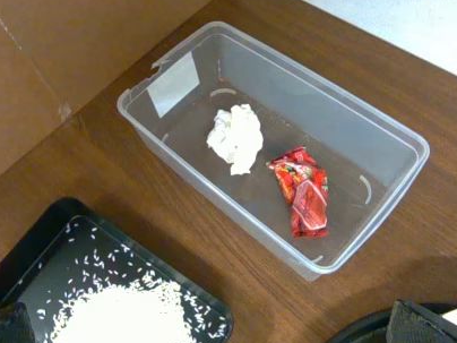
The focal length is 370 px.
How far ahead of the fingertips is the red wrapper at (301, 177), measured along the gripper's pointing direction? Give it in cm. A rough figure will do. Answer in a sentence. Moving straight along its axis, the tool tip reaches the level of the red wrapper at (301, 177) after 34 centimetres.
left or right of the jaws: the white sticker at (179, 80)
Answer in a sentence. With respect to the fingers, the white sticker at (179, 80) is located on the left.
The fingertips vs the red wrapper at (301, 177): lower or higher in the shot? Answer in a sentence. The fingertips are lower in the shot.
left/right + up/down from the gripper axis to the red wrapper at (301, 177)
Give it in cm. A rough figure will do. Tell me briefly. You'd move 11 centimetres right and 11 centimetres down.
